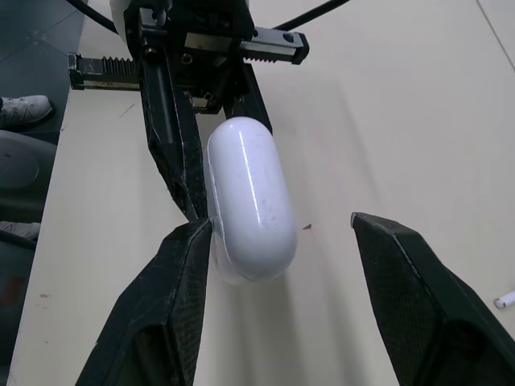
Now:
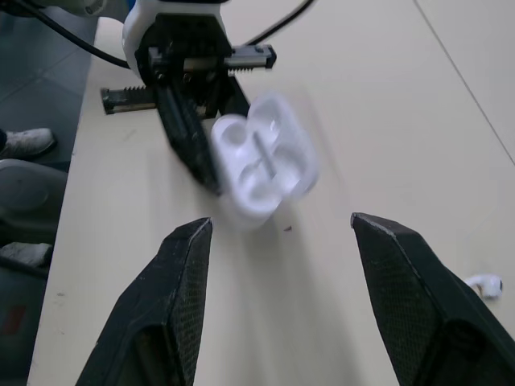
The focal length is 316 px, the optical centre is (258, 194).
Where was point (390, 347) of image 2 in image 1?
on the gripper
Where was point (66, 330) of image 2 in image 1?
[50, 332]
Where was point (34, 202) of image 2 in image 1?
[24, 178]
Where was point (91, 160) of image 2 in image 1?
[80, 139]
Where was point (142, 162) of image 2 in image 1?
[138, 142]
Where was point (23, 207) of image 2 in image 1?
[12, 184]
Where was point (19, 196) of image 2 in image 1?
[7, 172]
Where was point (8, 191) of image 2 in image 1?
out of view
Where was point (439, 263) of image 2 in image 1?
on the gripper
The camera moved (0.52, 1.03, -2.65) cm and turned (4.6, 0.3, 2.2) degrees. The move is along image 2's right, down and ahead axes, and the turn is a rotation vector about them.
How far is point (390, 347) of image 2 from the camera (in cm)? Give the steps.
Same point in image 1: it moves with the camera, so can't triangulate
Estimated depth ≈ 7.7 cm
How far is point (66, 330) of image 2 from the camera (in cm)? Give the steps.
Same point in image 1: (50, 332)
Lens distortion: small
Without the rotation = (50, 332) rotated by (-4.6, -0.3, -2.2) degrees = (45, 372)
Parallax in y = 372 - 330 = 42 px
Pixels from centre = 372 - 194 = 178 px
Depth = (focal length * move down - pixels from centre * move ahead) / parallax = (316 * 1.03 - 178 * (-2.65)) / 42 = (325.48 - (-471.7)) / 42 = 797.18 / 42 = 19.0 cm
